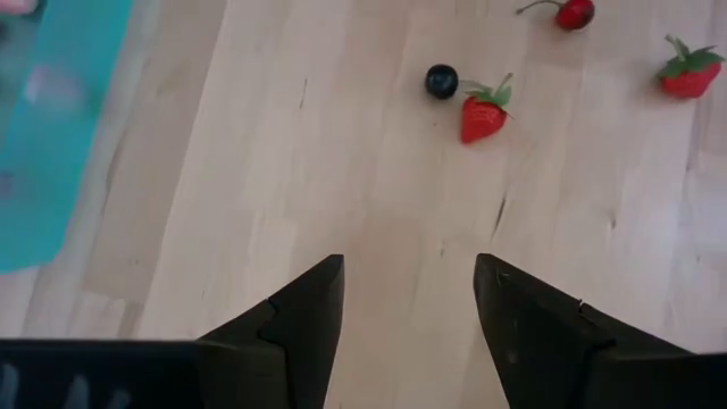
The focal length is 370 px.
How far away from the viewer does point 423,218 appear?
27.5 cm

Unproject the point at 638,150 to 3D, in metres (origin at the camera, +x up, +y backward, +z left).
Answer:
(0.047, -0.288, -0.216)

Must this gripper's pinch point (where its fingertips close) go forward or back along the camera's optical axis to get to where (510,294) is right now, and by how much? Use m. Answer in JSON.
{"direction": "back", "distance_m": 0.031}

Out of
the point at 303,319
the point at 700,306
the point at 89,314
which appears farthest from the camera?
the point at 700,306

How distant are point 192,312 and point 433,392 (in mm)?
183

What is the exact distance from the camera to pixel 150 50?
273mm

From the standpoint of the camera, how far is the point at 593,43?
293mm

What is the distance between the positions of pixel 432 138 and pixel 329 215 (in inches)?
3.82

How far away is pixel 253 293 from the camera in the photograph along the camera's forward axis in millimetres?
264

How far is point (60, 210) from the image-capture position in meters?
0.251

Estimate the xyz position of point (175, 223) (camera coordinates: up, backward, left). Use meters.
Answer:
(-0.010, -0.265, 0.138)

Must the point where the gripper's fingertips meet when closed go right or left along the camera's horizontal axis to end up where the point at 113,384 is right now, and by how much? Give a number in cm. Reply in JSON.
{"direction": "left", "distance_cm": 3.6}

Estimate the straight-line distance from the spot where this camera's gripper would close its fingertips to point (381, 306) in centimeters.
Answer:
16.7

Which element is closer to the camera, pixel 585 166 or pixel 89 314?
pixel 89 314

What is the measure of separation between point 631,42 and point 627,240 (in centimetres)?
16.0

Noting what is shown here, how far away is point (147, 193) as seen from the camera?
265 mm

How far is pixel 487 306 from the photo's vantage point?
0.083 m

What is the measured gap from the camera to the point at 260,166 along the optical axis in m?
0.271

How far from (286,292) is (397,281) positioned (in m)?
0.200

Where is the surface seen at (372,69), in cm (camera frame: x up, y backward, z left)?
(10.7, -28.2, -0.4)

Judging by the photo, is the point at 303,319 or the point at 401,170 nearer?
the point at 303,319

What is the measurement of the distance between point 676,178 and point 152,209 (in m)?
0.402

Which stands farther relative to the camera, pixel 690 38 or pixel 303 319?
pixel 690 38

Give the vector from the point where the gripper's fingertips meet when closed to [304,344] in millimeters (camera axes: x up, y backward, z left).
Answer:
(-5, 45, 21)

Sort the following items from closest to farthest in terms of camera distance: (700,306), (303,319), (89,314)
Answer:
(303,319) → (89,314) → (700,306)

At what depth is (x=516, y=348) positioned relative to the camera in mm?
72

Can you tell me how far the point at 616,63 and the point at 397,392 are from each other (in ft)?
1.013
